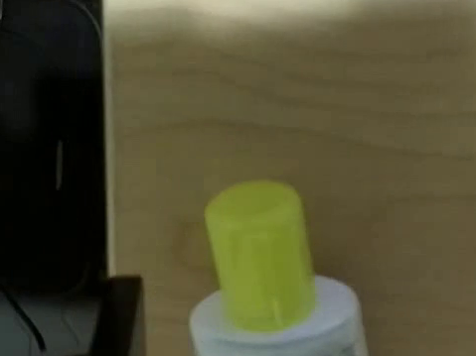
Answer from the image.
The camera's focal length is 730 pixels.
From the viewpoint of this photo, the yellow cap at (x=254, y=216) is 15.6 cm away.
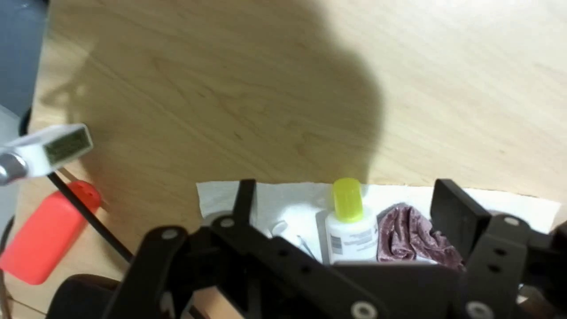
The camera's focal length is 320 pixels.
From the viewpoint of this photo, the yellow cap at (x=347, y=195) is 24.7 cm away.
